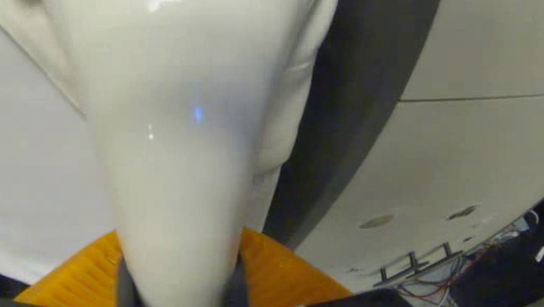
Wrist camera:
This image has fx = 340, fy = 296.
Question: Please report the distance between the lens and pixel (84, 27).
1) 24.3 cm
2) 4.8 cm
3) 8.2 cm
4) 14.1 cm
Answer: 3

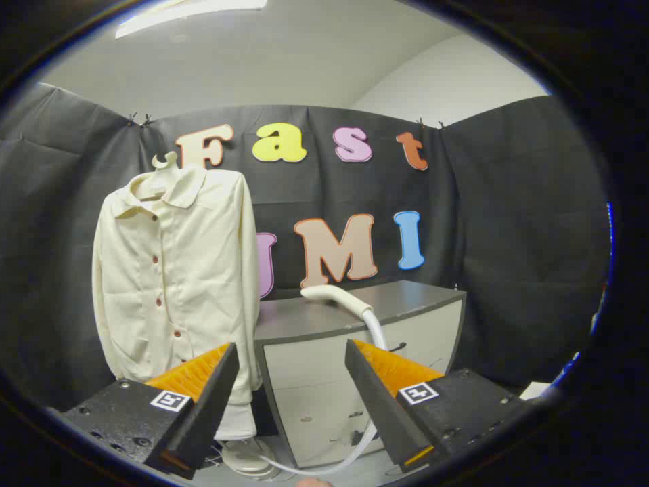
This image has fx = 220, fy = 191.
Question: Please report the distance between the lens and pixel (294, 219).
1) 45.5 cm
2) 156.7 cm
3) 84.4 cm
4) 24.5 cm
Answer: 3

